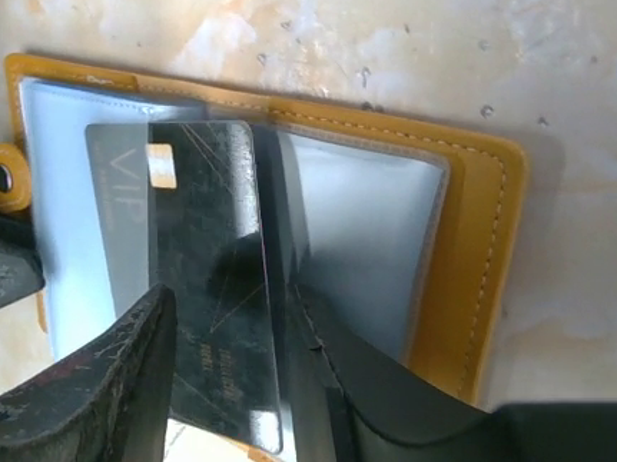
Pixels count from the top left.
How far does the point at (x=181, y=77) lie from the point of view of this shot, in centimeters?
15.8 centimeters
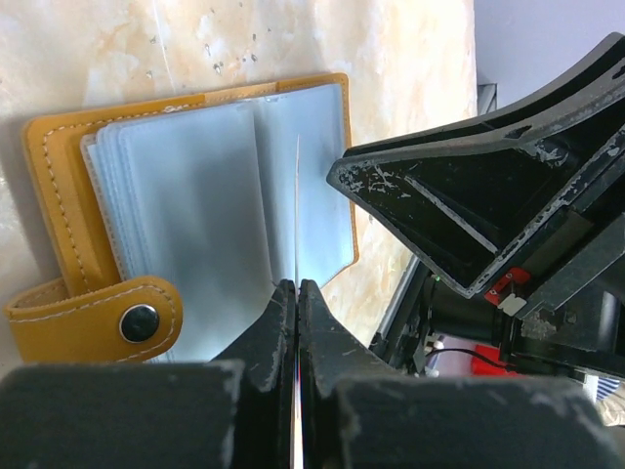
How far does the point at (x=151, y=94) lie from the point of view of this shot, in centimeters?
12.6 centimeters
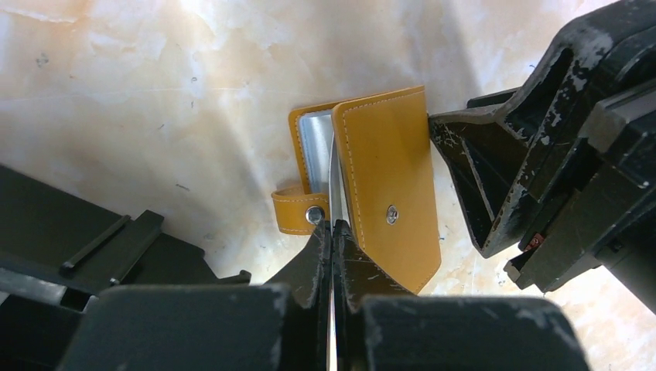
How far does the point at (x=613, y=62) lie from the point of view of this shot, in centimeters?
6.5 centimeters
